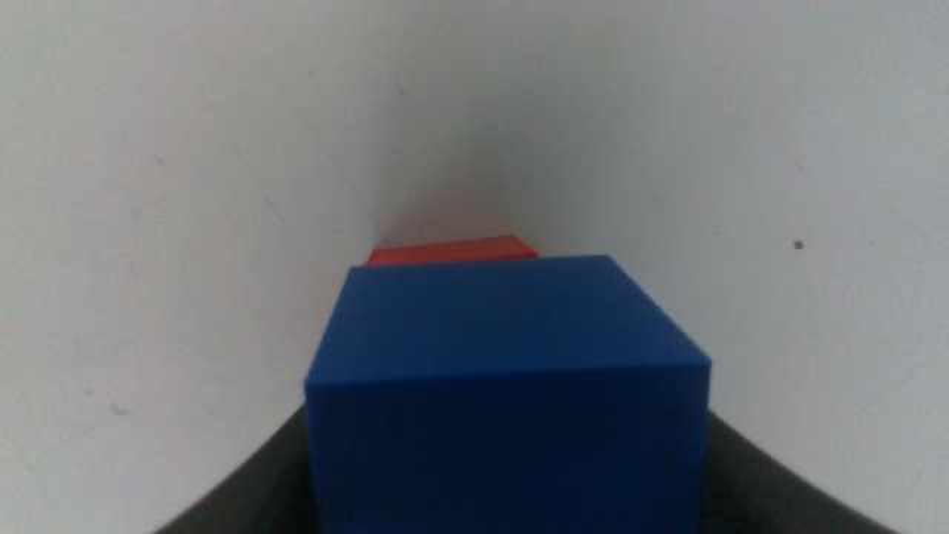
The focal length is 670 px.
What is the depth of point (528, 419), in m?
0.090
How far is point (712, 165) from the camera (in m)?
0.232
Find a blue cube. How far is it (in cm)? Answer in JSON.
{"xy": [509, 377], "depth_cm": 8.9}
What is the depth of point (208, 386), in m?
0.230
